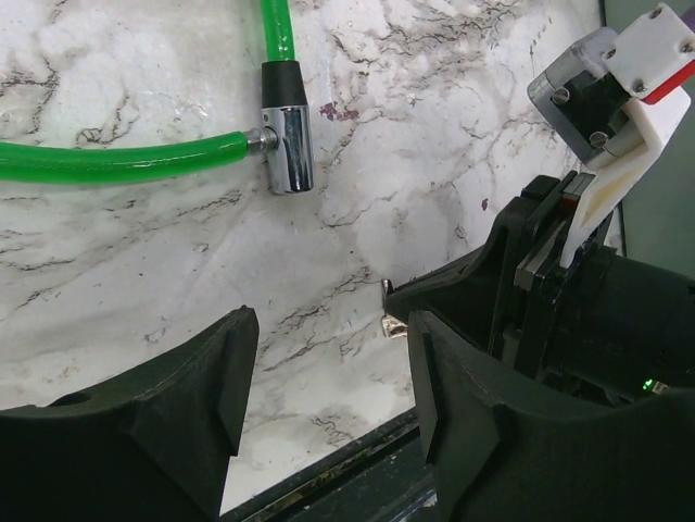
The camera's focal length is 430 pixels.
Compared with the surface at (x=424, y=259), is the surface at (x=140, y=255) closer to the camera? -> yes
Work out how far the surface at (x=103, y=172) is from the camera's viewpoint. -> It's 15.0 centimeters away.
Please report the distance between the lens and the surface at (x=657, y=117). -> Maybe 13.3 centimeters.
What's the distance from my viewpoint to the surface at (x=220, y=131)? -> Roughly 19.4 centimeters.
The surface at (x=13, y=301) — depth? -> I'd estimate 16.0 centimeters.
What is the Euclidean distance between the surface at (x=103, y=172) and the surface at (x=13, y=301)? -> 6.2 centimeters or so.
